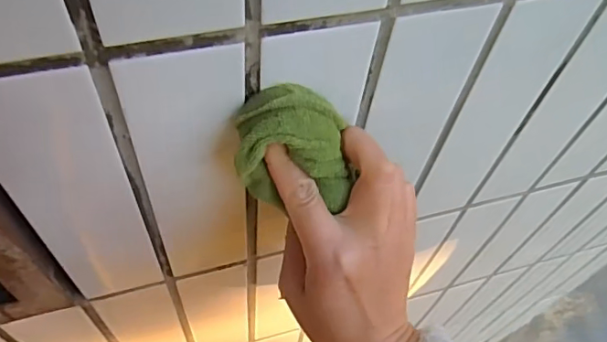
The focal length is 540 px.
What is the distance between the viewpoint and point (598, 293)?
165.8 centimetres

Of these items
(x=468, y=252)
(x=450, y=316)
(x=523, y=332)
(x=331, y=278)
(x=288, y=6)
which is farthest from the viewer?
(x=523, y=332)

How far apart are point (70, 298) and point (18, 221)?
0.119 meters

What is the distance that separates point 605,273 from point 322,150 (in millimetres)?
1726

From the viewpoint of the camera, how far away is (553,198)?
22.34 inches

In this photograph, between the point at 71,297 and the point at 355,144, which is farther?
the point at 71,297

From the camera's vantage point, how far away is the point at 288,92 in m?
0.268

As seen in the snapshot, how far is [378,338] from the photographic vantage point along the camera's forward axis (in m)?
0.306

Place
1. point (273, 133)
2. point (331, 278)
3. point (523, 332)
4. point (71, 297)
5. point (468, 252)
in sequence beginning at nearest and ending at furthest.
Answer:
point (273, 133)
point (331, 278)
point (71, 297)
point (468, 252)
point (523, 332)

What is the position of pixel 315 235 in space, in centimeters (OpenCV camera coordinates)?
(0.7, 3.5, 28.8)

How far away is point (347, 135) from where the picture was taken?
0.970ft

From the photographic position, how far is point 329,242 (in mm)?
288

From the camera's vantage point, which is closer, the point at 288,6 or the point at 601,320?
the point at 288,6

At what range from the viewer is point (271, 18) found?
0.778ft

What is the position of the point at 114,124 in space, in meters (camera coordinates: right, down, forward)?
(-0.093, -0.023, 0.265)

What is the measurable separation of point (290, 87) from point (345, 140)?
0.046 metres

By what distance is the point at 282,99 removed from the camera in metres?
0.265

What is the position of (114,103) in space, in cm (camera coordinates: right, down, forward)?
(-8.9, -3.2, 25.2)

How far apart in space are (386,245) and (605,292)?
1.650 metres

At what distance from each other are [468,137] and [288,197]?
216 mm

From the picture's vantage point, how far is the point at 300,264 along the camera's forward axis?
11.85 inches

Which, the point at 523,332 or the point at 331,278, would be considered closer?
the point at 331,278
